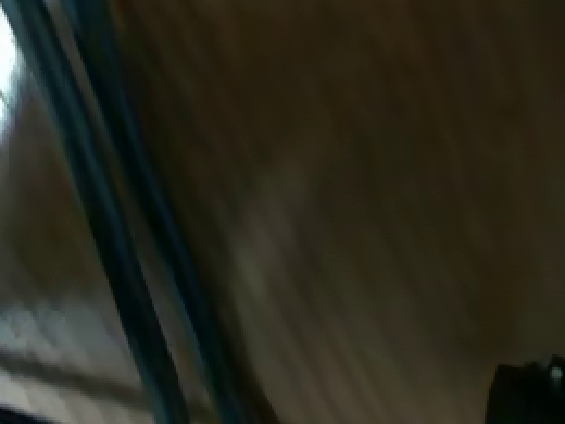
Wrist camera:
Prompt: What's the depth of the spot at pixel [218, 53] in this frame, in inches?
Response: 3.2 inches

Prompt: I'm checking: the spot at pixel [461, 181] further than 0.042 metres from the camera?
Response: yes

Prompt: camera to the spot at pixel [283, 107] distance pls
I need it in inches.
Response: 3.4 inches

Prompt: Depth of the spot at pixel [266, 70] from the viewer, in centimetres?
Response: 8.3 centimetres

